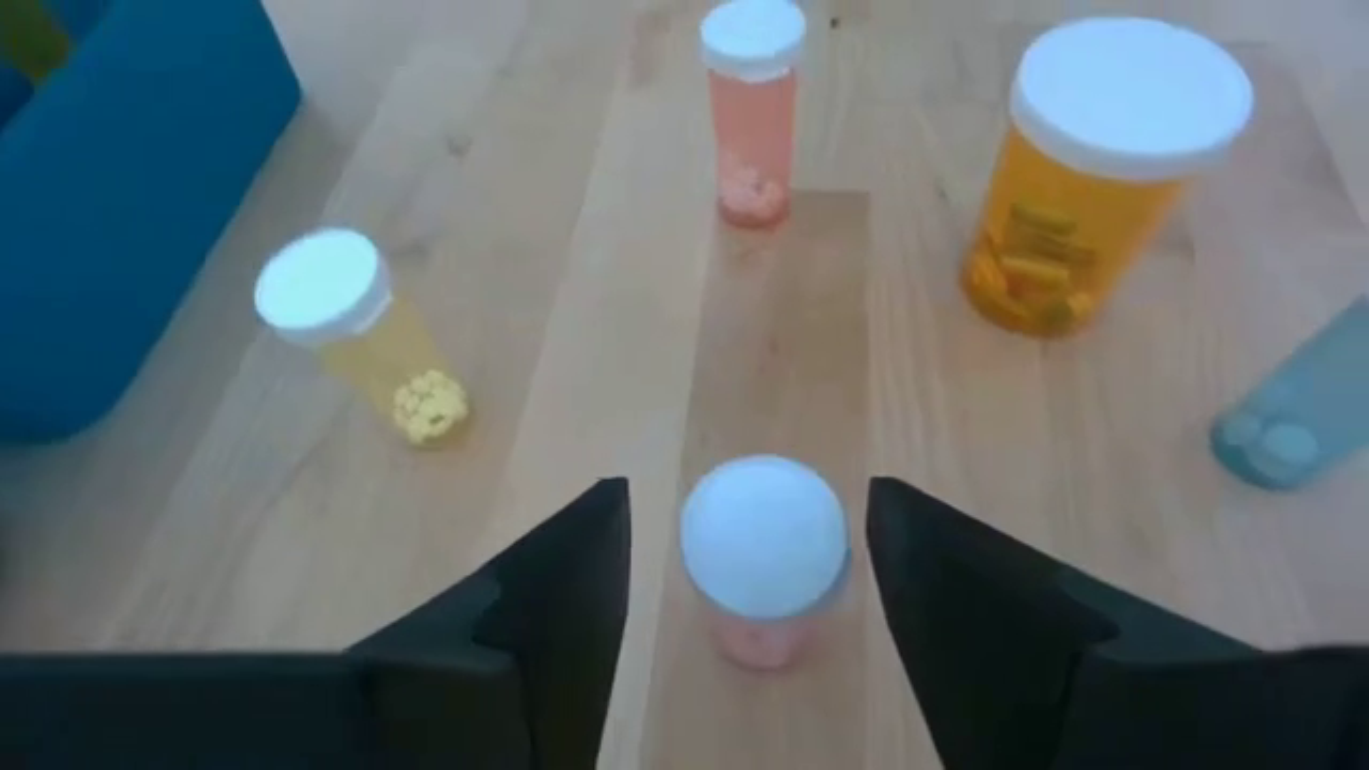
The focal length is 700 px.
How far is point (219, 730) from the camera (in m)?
0.036
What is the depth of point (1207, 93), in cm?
13.9
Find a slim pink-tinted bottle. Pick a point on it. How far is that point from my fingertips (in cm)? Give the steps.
Where the fingertips would meet: pixel (754, 512), depth ≈ 11.0 cm
Slim pink-tinted bottle: pixel (762, 550), depth ≈ 10.5 cm
Forward = object depth − fingertip depth = 10.5 − 11.0 = -0.5 cm
Right of the fingertips ≈ 0.1 cm
Down from the fingertips ≈ 0.5 cm
Straight-line distance = √(forward² + right² + down²) = √((-0.5)² + 0.1² + 0.5²) = 0.7 cm
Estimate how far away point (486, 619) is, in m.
0.064
